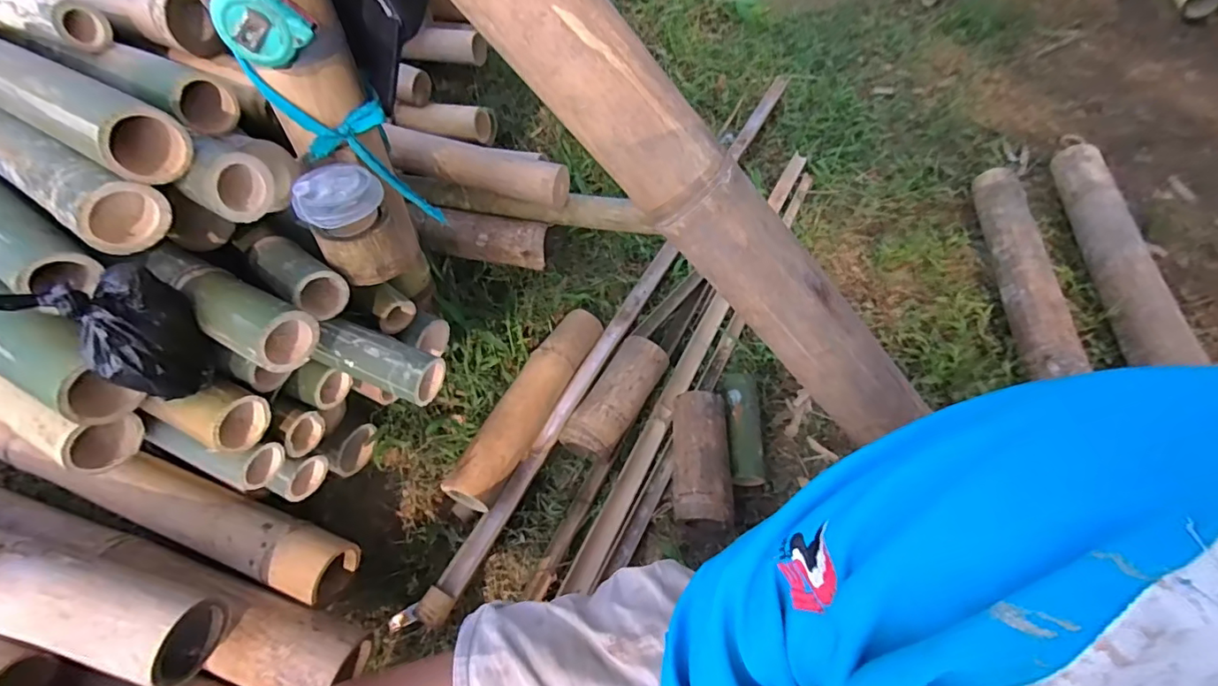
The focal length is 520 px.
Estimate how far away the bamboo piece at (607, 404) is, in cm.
85.3
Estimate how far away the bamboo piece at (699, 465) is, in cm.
78.4
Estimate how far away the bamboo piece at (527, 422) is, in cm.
85.0
